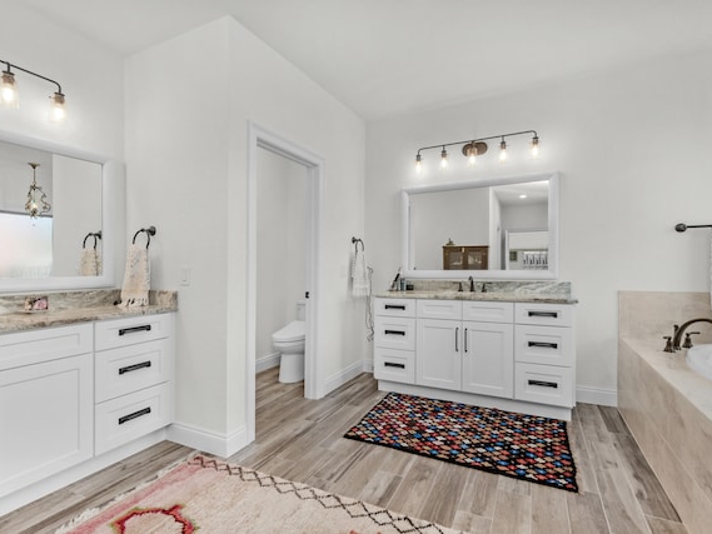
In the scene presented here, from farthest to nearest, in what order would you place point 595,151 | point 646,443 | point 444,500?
point 595,151 > point 646,443 > point 444,500

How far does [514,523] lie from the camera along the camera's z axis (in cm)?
172

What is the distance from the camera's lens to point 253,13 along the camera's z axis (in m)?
2.33

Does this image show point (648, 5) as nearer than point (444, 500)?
No

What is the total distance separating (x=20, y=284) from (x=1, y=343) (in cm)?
61

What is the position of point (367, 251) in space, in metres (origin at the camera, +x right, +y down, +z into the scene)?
(0.11, -0.16, 4.10)

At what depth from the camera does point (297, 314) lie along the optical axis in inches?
172

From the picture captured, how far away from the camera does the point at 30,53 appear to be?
221 cm

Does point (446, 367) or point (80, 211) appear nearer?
point (80, 211)

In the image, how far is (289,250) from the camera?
4453 mm

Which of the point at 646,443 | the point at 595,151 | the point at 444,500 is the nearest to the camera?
the point at 444,500

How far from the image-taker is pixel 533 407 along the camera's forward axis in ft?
9.78

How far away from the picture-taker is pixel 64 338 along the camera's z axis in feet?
6.37

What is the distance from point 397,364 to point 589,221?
1.95m

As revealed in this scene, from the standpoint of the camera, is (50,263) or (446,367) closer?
(50,263)

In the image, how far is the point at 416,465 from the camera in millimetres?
2206

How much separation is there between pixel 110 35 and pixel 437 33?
2.10 m

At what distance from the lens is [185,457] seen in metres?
2.26

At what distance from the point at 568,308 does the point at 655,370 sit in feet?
2.41

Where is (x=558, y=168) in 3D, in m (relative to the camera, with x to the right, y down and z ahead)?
(1.69, -0.83, 3.34)

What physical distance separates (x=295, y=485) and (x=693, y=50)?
3888 mm

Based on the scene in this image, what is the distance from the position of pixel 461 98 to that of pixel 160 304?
3.02 metres

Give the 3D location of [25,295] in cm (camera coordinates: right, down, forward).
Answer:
(-187, 16, 219)
